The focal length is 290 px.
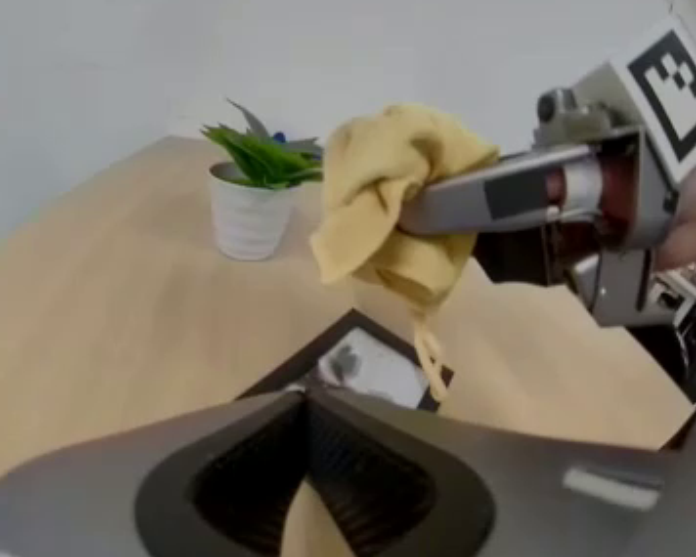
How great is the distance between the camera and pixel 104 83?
60.5 centimetres

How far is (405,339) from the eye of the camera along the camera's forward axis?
29.7cm

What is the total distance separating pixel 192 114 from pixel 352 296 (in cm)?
82.4

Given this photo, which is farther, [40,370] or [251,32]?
[251,32]

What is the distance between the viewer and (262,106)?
0.784m

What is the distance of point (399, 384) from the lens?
9.19 inches

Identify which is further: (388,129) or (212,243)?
(212,243)

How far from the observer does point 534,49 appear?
2.699ft

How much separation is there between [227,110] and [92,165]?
21.15 inches

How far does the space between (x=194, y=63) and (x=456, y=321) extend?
0.944 m

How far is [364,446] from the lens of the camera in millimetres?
78

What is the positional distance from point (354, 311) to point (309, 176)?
0.486 ft

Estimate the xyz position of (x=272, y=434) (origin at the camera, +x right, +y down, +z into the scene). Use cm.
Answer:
(-2.2, 5.0, 8.5)

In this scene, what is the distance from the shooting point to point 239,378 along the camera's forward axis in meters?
0.203

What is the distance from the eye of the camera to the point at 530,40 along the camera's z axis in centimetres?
79.9

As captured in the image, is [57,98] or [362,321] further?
[57,98]

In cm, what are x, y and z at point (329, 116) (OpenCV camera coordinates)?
(-4.5, -50.9, 84.4)
